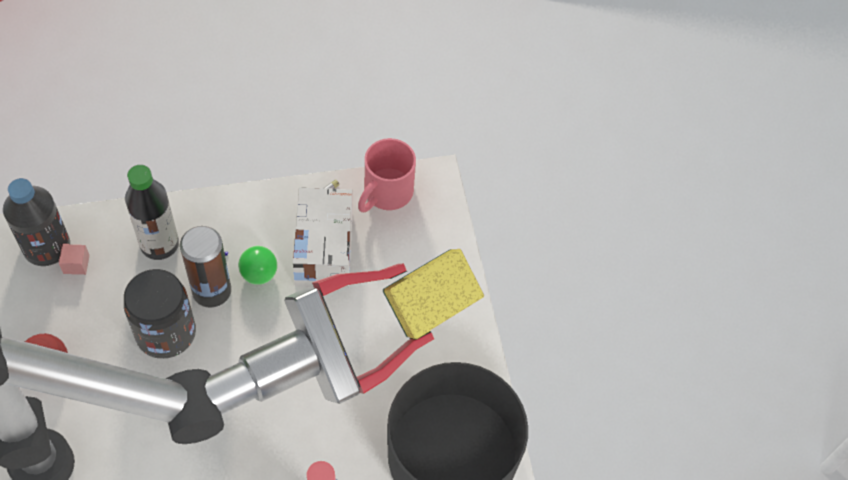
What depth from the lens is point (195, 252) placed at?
57.82 inches

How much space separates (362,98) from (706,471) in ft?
3.829

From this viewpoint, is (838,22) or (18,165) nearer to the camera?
(18,165)

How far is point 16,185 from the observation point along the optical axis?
149.0cm

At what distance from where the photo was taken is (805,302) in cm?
261.0

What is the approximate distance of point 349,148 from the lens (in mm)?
2756

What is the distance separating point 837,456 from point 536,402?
23.76 inches

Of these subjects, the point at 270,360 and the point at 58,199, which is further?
the point at 58,199

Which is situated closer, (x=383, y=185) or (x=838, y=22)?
(x=383, y=185)

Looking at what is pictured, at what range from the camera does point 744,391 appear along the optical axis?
2.496 meters

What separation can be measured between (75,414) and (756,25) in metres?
2.127

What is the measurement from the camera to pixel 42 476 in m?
1.418

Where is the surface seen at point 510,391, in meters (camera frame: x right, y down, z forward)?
(0.106, 0.185, 1.443)

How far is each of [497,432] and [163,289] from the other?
0.458 meters

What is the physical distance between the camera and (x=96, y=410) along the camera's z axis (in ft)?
4.922

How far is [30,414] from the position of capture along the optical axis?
4.313ft

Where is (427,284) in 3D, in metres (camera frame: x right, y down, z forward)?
(0.004, 0.053, 1.402)
